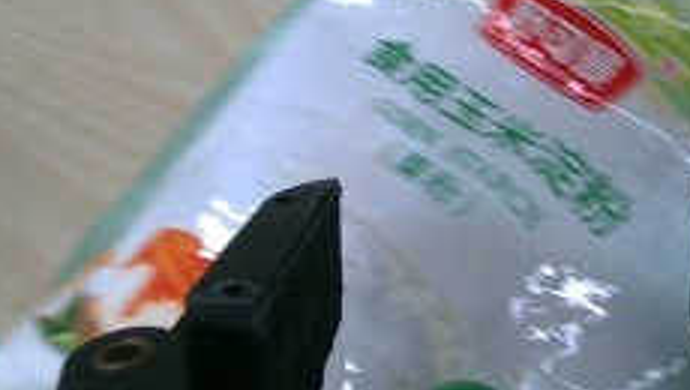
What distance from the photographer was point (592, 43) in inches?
5.47

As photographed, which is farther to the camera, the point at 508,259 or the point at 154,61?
the point at 154,61

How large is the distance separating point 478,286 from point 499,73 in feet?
0.160

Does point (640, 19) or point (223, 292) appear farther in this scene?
point (640, 19)

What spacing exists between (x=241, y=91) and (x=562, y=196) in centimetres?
8.3

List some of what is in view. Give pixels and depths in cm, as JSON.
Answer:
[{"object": "packet", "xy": [541, 223], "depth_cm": 13.1}]

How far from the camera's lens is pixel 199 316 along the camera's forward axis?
7.0 centimetres

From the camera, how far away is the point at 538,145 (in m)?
0.136

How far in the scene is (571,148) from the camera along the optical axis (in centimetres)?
13.4

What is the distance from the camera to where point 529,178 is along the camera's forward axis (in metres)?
0.135

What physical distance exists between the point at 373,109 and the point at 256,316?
0.090 m

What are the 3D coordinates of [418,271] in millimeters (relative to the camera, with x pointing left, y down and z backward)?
(-16, 16, -136)

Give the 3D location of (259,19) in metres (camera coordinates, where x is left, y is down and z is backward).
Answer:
(0.025, -0.053, -0.204)

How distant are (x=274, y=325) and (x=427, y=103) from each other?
0.088 meters

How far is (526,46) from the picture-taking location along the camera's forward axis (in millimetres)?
144

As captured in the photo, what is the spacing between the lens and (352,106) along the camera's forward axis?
15.4 cm

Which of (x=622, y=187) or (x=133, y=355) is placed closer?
(x=133, y=355)

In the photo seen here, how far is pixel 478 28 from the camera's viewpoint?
0.149m
